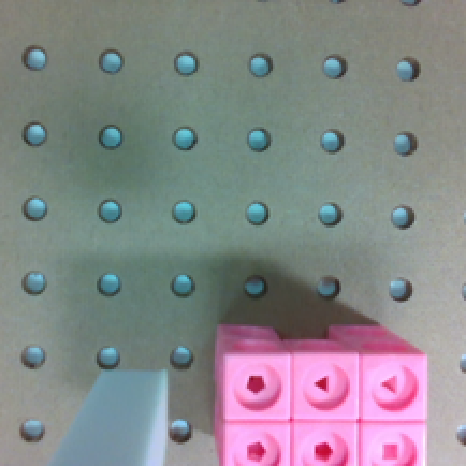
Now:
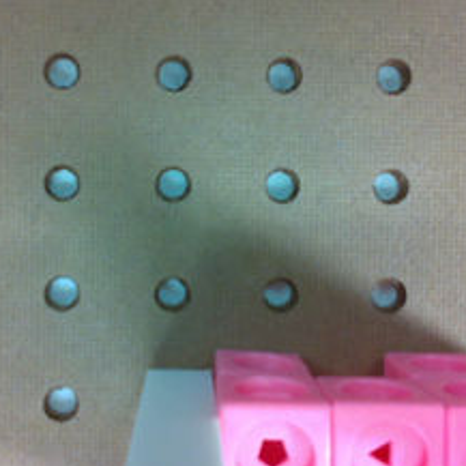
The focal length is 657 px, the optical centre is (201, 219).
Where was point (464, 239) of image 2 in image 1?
[380, 250]
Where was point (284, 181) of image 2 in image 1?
[259, 210]
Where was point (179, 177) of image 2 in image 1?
[188, 207]
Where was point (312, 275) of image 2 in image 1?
[277, 274]
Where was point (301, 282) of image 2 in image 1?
[270, 278]
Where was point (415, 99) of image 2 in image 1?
[347, 156]
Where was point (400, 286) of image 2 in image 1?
[336, 281]
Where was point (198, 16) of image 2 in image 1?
[201, 100]
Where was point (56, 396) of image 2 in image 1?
[105, 353]
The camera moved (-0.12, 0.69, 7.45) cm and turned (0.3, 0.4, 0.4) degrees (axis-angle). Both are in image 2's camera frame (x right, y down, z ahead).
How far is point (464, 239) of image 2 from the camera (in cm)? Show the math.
Same point in image 1: (380, 250)
Lens distortion: small
Corrected for the turn = (380, 250) rotated by (-0.3, -0.4, -0.4) degrees = (375, 252)
Parallax in x = 375 - 464 = -89 px
Pixels from centre = 375 - 201 = 174 px
Depth = (focal length × move right - pixels from centre × move ahead) / parallax = (657 × (-0.12) - 174 × 7.45) / (-89) = (-78.84 - 1296.3) / (-89) = -1375.14 / (-89) = 15.5 cm
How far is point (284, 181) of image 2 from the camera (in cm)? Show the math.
Same point in image 1: (259, 210)
Lens distortion: small
Corrected for the turn = (259, 210) rotated by (-0.3, -0.4, -0.4) degrees = (254, 213)
Parallax in y = 213 - 181 = 32 px
Pixels from centre = 213 - 219 = -6 px
Depth = (focal length × move down - pixels from centre × move ahead) / parallax = (657 × 0.69 - (-6) × 7.45) / 32 = (453.33 - (-44.7)) / 32 = 498.03 / 32 = 15.6 cm
